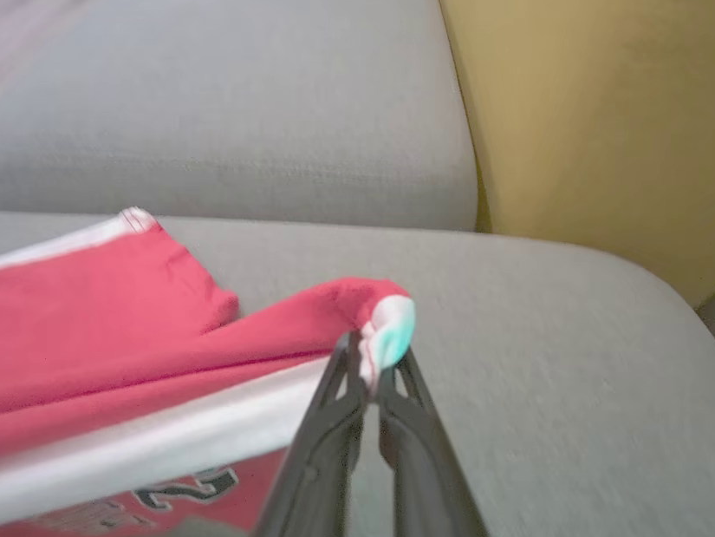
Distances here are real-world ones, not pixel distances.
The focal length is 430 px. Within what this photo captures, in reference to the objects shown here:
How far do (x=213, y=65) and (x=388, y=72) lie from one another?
0.203 meters

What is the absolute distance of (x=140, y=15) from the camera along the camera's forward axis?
1.914 feet

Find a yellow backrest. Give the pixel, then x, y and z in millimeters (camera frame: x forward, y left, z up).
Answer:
[634, 93], at (350, -224, 142)

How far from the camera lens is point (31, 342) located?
230mm

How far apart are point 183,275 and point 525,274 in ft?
0.802

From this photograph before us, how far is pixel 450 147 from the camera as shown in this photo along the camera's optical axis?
0.481 meters

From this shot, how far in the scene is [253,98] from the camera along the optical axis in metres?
0.473

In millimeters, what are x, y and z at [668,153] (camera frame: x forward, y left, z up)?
(375, -273, 101)

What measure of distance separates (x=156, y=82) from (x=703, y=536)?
58.9 cm

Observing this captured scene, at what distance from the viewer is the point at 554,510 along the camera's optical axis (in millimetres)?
198

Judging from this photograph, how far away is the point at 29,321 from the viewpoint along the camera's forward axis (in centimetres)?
24.1

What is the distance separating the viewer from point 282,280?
288mm

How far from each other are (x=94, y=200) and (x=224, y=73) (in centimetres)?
19.6

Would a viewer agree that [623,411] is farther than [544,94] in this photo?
No

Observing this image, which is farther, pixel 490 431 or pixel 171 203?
pixel 171 203

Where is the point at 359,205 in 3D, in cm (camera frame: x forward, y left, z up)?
(45.2, -0.2, 6.5)

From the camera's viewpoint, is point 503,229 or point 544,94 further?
point 503,229

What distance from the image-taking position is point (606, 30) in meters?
0.349
